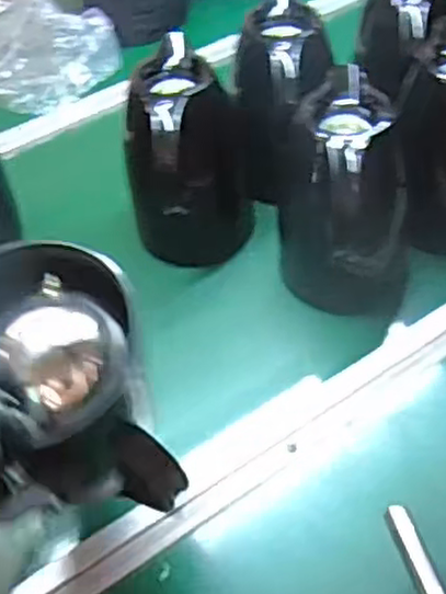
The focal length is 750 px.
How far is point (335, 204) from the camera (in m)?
0.638
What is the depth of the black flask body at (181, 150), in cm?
74.4
